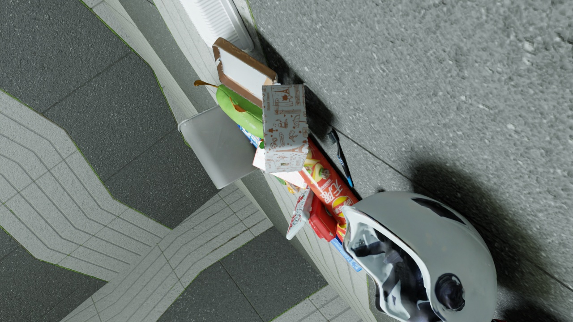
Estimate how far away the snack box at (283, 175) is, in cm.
101.6
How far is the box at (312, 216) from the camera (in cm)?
97.8
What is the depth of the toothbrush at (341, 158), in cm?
82.1
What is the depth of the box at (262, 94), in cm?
79.1
